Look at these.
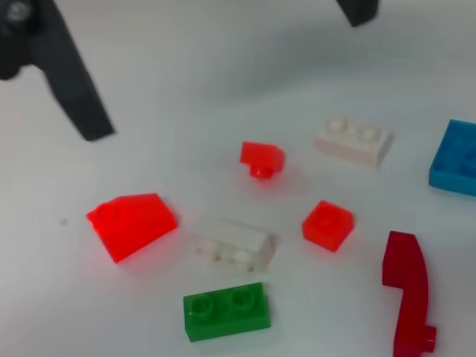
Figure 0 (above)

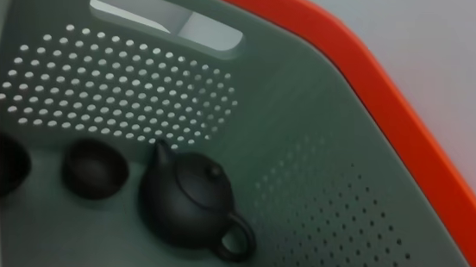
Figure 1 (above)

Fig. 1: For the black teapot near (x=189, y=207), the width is 8.6 centimetres.
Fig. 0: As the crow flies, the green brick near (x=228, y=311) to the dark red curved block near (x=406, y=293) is 6.6 centimetres.
